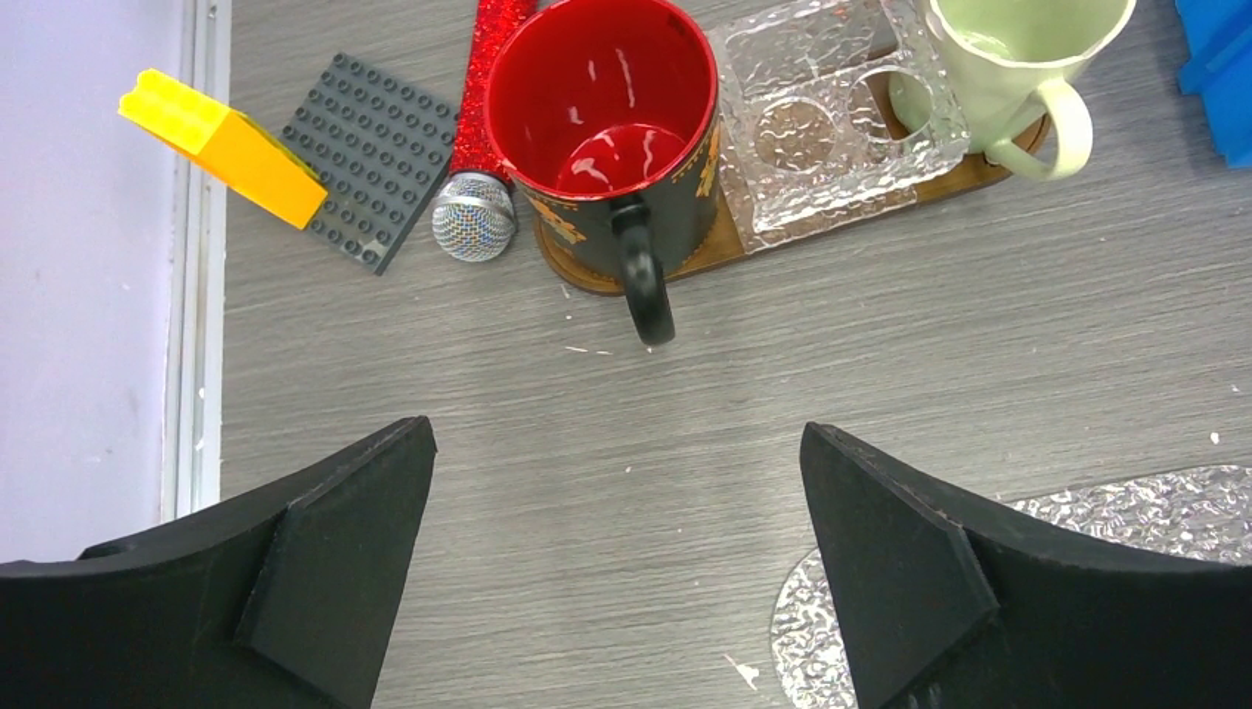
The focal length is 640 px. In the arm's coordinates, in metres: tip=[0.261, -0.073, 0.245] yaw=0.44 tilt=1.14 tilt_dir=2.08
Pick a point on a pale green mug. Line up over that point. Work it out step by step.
Pale green mug: pixel (1015, 45)
Going straight down, the gripper lands at: (674, 492)
Offset right in the picture ≈ 0.199 m
Offset up in the picture ≈ 0.241 m
Picture right, in the arm's axes = (cos(yaw), sin(yaw)) = (cos(0.44), sin(0.44)) = (0.905, 0.426)
Picture up, in the arm's axes = (-sin(yaw), cos(yaw)) = (-0.426, 0.905)
Move = offset right * picture right + offset up * picture up = 0.199 * (0.905, 0.426) + 0.241 * (-0.426, 0.905) = (0.077, 0.303) m
Target = tip + move = (0.261, -0.073) + (0.077, 0.303) = (0.338, 0.230) m
Distance to move = sqrt(0.077^2 + 0.303^2) = 0.313 m
Lined up already (within 0.02 m)? 0.313 >= 0.02, so no
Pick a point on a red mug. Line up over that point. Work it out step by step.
Red mug: pixel (601, 81)
Going straight down, the gripper lands at: (674, 492)
Offset right in the picture ≈ -0.029 m
Offset up in the picture ≈ 0.208 m
Picture right, in the arm's axes = (cos(yaw), sin(yaw)) = (cos(0.44), sin(0.44)) = (0.905, 0.426)
Picture up, in the arm's axes = (-sin(yaw), cos(yaw)) = (-0.426, 0.905)
Move = offset right * picture right + offset up * picture up = -0.029 * (0.905, 0.426) + 0.208 * (-0.426, 0.905) = (-0.115, 0.176) m
Target = tip + move = (0.261, -0.073) + (-0.115, 0.176) = (0.146, 0.103) m
Distance to move = sqrt((-0.115)^2 + 0.176^2) = 0.210 m
Lined up already (within 0.02 m)? 0.210 >= 0.02, so no
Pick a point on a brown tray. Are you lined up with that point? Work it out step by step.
Brown tray: pixel (976, 173)
Going straight down, the gripper lands at: (674, 492)
Offset right in the picture ≈ 0.175 m
Offset up in the picture ≈ 0.172 m
Picture right, in the arm's axes = (cos(yaw), sin(yaw)) = (cos(0.44), sin(0.44)) = (0.905, 0.426)
Picture up, in the arm's axes = (-sin(yaw), cos(yaw)) = (-0.426, 0.905)
Move = offset right * picture right + offset up * picture up = 0.175 * (0.905, 0.426) + 0.172 * (-0.426, 0.905) = (0.085, 0.230) m
Target = tip + move = (0.261, -0.073) + (0.085, 0.230) = (0.346, 0.157) m
Distance to move = sqrt(0.085^2 + 0.230^2) = 0.245 m
Lined up (within 0.02 m)? 0.245 >= 0.02, so no
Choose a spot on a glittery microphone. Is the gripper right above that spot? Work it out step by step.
Glittery microphone: pixel (471, 220)
Going straight down, the gripper lands at: (674, 492)
Offset right in the picture ≈ -0.114 m
Offset up in the picture ≈ 0.154 m
Picture right, in the arm's axes = (cos(yaw), sin(yaw)) = (cos(0.44), sin(0.44)) = (0.905, 0.426)
Picture up, in the arm's axes = (-sin(yaw), cos(yaw)) = (-0.426, 0.905)
Move = offset right * picture right + offset up * picture up = -0.114 * (0.905, 0.426) + 0.154 * (-0.426, 0.905) = (-0.169, 0.091) m
Target = tip + move = (0.261, -0.073) + (-0.169, 0.091) = (0.092, 0.018) m
Distance to move = sqrt((-0.169)^2 + 0.091^2) = 0.192 m
Lined up (within 0.02 m)? 0.192 >= 0.02, so no
